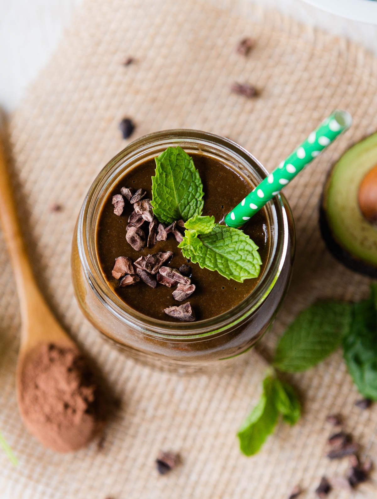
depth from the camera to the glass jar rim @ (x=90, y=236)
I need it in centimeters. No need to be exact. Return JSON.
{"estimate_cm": 30}

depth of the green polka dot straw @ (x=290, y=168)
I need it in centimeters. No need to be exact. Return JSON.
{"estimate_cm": 25}

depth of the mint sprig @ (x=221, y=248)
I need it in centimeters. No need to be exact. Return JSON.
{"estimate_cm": 29}

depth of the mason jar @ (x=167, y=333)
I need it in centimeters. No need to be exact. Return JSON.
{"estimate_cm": 28}

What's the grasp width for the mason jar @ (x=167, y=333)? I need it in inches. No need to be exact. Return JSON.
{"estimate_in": 4}

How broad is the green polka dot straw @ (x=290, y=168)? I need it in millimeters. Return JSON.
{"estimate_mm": 6}

